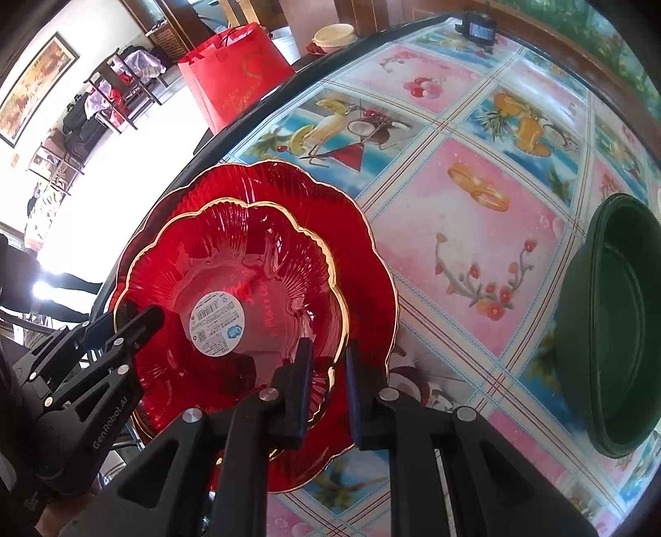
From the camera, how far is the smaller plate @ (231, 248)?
0.155m
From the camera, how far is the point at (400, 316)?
0.149m
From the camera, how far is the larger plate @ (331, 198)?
0.127m
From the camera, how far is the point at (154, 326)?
0.130m
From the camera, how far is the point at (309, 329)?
0.135m
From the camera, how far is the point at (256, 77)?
0.396m
